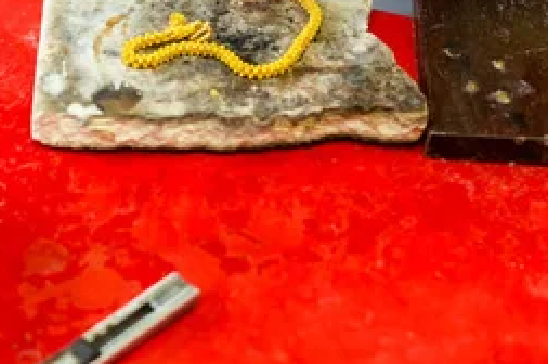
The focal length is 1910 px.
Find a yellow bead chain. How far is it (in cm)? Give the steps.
Location: (204, 35)
Opposite edges: (122, 55), (321, 16)
Size in the image = √((321 - 122)² + (55 - 16)²) = 203 px
Real size ≈ 7.2 cm
Depth = focal length × real size / size in the image = 1910 × 7.2 / 203 = 67.7 cm
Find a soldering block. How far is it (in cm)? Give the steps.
Location: (206, 87)
Opposite edges: (42, 44), (414, 83)
Size in the image = √((414 - 42)² + (83 - 44)²) = 374 px
Real size ≈ 13.2 cm
Depth = focal length × real size / size in the image = 1910 × 13.2 / 374 = 67.4 cm
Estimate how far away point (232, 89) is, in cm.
66.8
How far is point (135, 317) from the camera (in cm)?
60.3
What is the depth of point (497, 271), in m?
0.63
